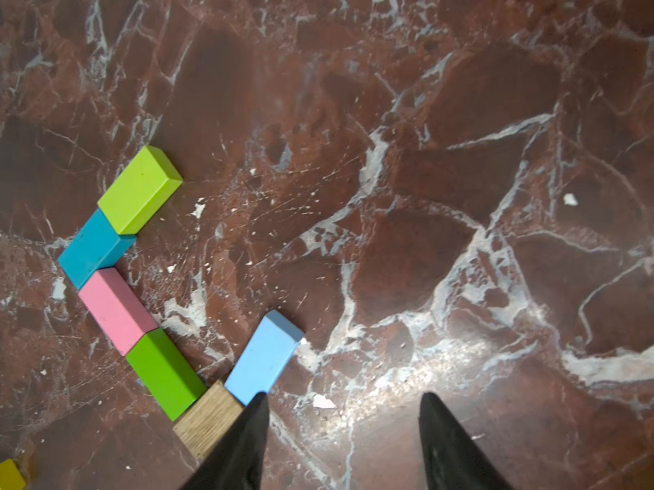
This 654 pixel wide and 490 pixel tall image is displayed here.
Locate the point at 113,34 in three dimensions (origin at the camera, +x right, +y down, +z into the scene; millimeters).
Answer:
(-163, -151, 223)

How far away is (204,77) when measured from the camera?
206mm

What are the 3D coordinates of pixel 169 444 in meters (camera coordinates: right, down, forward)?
(-0.131, 0.156, 0.238)

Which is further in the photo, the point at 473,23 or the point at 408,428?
the point at 408,428

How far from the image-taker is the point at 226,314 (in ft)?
0.71

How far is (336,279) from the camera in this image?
0.625ft

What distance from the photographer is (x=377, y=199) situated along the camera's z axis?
0.18m

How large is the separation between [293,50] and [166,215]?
0.15m

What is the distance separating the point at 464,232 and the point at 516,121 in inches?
2.62

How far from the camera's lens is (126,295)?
228 millimetres

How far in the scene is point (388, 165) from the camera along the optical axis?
176mm

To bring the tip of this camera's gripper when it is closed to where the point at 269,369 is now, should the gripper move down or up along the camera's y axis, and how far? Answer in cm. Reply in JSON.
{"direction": "down", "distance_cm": 2.9}

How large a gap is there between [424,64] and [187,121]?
170 mm

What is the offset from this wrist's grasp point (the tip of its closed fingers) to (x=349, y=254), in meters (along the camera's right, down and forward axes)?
(0.009, -0.045, 0.092)

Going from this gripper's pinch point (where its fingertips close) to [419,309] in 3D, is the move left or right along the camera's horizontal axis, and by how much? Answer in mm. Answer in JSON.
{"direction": "right", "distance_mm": 55}

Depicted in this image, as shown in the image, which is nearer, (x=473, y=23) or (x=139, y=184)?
(x=473, y=23)

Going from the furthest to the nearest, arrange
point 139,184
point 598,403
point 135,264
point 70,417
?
point 70,417 > point 135,264 > point 139,184 > point 598,403

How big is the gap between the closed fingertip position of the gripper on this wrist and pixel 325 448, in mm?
139

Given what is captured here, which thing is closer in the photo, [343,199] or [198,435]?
[343,199]

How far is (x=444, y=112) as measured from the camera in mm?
165

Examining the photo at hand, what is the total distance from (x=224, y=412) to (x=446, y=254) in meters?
0.19

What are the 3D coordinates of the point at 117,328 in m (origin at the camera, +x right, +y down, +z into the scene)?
(-0.161, 0.060, 0.223)

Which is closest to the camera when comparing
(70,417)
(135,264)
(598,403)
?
(598,403)

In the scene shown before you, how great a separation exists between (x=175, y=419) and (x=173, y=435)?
0.03 meters

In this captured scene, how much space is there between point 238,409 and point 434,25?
269 mm

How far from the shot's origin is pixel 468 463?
0.203 feet

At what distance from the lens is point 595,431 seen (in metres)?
0.15
